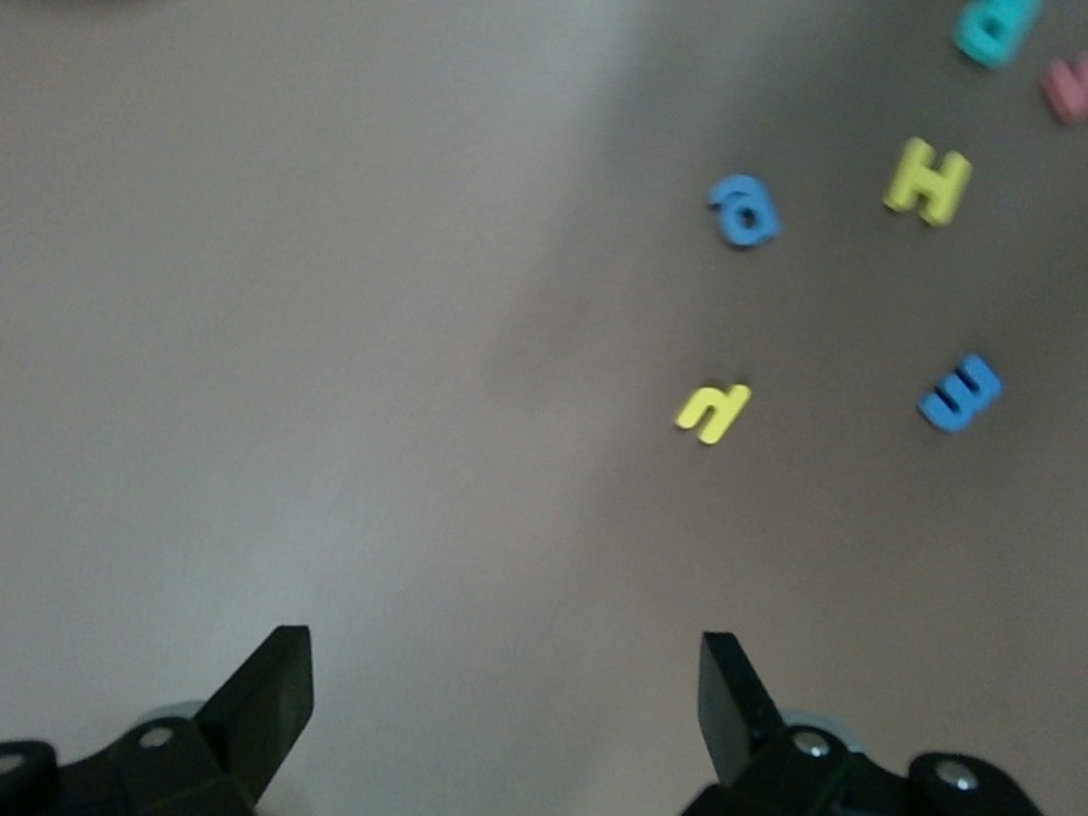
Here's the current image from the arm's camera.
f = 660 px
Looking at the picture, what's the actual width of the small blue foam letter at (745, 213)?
I'd estimate 25 millimetres.
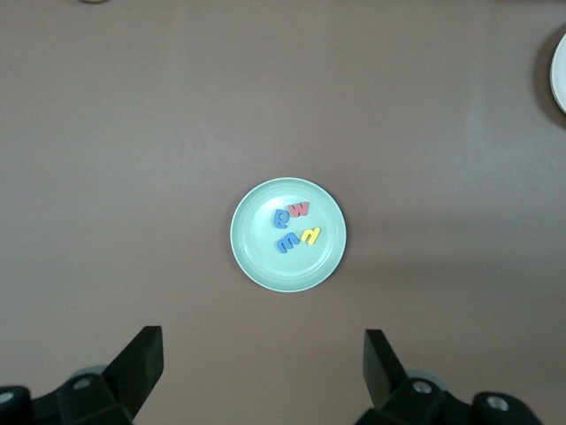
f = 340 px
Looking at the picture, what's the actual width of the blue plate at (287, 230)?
I'd estimate 199 millimetres.
